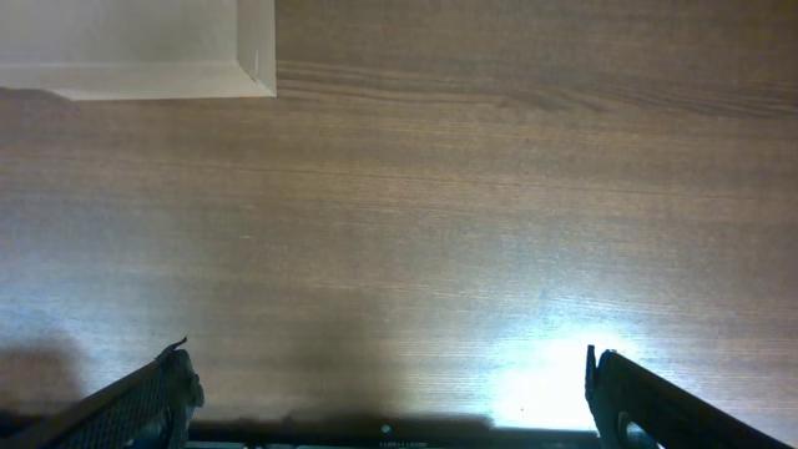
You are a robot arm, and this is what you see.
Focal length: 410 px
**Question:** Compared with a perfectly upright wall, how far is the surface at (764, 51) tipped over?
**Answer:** 90°

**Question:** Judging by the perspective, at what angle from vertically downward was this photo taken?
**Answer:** 3°

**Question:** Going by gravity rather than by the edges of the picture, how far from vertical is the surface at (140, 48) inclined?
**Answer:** 87°

